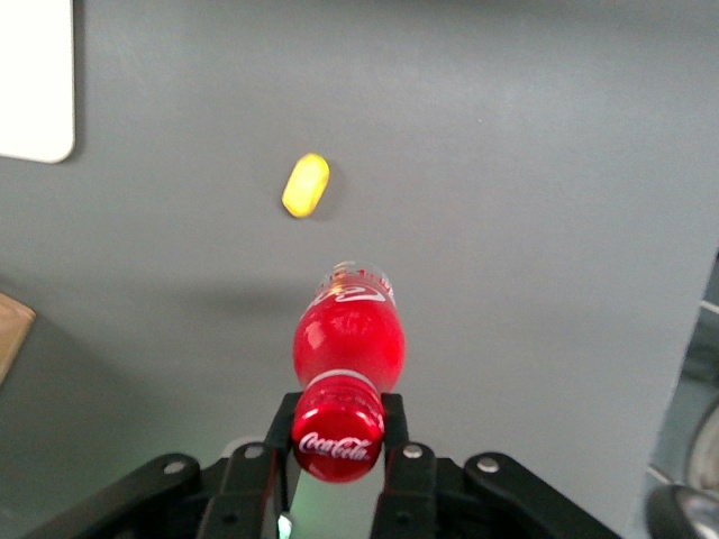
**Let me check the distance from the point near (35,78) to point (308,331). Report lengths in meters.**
0.599 m

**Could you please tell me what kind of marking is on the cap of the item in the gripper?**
White cursive brand lettering

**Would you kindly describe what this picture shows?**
A black gripper holds a red Coca-Cola bottle over a plain grey surface, with a small yellow object lying beyond it and other items partly visible at the edges.

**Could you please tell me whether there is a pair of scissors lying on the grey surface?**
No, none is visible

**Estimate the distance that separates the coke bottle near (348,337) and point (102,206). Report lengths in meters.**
0.555 m

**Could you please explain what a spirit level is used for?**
A spirit level is used to check whether a surface is perfectly horizontal or vertical.

